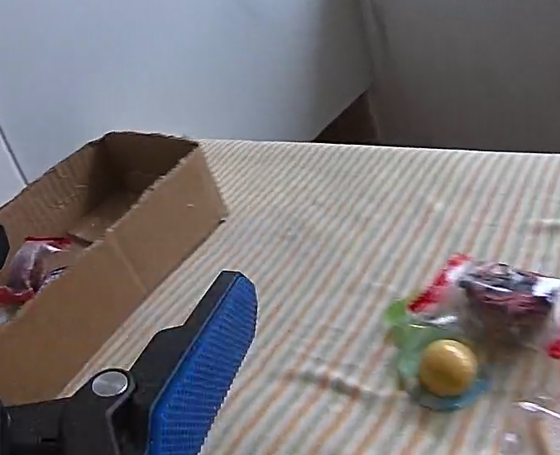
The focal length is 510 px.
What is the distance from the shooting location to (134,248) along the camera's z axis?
1.093ft

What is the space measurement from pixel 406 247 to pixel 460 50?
544mm

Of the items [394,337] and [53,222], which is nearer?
[394,337]

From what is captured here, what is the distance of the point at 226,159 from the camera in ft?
1.592

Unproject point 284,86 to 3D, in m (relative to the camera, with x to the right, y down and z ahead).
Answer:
(0.003, -0.196, 0.700)

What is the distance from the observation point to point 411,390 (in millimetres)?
226

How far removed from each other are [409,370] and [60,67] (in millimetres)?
403

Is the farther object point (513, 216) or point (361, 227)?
point (361, 227)

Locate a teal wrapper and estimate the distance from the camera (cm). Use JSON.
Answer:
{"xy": [449, 368], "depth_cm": 21.3}

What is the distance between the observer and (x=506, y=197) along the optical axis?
0.308 m

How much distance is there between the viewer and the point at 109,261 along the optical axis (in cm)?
31.8

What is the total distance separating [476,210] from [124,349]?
24.5cm

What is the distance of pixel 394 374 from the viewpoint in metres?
0.239

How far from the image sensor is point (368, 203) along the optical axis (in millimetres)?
353

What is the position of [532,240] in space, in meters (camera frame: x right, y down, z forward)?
(0.145, 0.010, 0.271)

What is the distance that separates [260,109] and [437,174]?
0.368 m

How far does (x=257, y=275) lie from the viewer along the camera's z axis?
0.335 metres

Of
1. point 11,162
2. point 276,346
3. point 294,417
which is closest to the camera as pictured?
point 294,417
